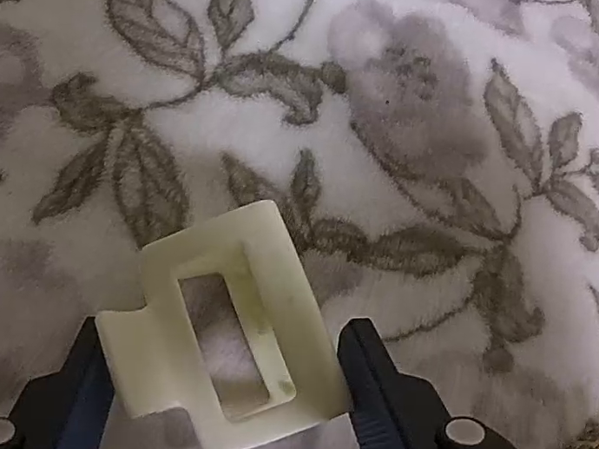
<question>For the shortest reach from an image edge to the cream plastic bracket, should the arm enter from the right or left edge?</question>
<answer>Left</answer>
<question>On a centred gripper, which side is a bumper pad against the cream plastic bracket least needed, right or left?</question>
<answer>Right</answer>
